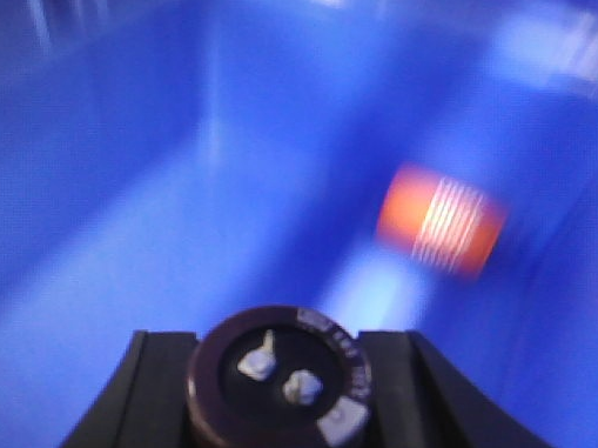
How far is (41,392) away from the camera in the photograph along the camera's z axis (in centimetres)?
31.1

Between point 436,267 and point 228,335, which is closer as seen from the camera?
point 228,335

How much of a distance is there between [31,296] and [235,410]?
0.303 m

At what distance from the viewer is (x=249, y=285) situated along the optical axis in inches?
14.97

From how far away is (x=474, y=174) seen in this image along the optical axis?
0.404 m

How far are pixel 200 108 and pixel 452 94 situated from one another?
0.191 m

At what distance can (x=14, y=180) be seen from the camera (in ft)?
1.004

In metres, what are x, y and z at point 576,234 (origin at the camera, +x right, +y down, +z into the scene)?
(0.161, 0.006, 0.350)

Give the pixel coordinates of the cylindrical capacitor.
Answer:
(276, 400)

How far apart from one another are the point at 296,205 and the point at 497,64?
16.5 cm

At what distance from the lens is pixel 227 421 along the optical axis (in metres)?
0.080

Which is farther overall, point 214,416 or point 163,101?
point 163,101

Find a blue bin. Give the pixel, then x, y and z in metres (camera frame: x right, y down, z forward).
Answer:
[113,236], at (-0.124, 0.009, 0.386)

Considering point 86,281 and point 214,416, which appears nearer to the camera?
point 214,416

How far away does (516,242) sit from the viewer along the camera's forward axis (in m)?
0.407

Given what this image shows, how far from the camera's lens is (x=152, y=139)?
0.410 meters

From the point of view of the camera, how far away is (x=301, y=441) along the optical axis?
7.8 centimetres

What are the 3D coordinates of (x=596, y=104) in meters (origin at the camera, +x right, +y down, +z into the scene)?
(0.169, -0.069, 0.341)

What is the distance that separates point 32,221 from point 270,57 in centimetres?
19.6
